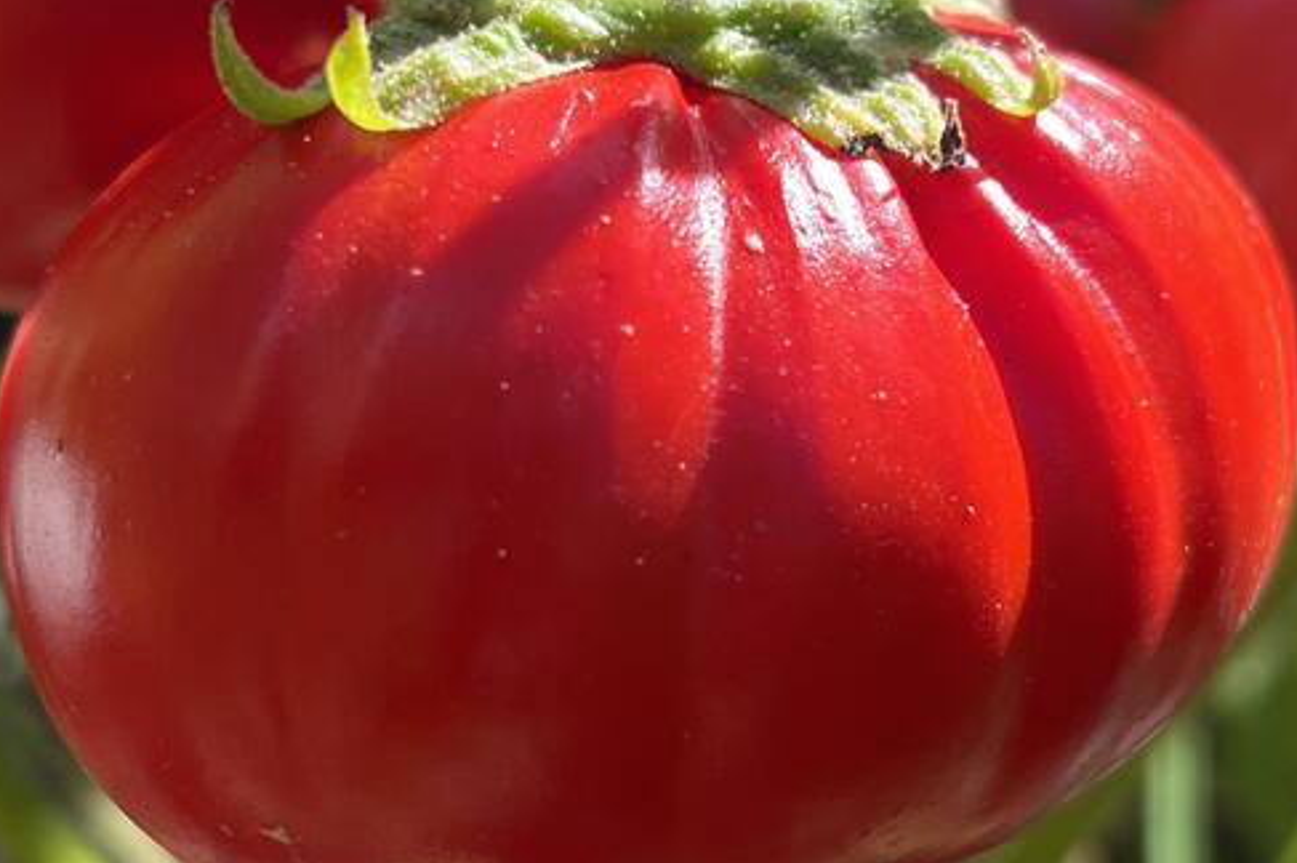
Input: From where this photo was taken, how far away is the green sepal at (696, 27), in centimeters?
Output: 16.2 cm.
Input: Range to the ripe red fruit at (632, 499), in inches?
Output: 5.8 in.
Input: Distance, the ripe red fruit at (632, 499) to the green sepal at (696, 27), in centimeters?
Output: 2.4 cm.
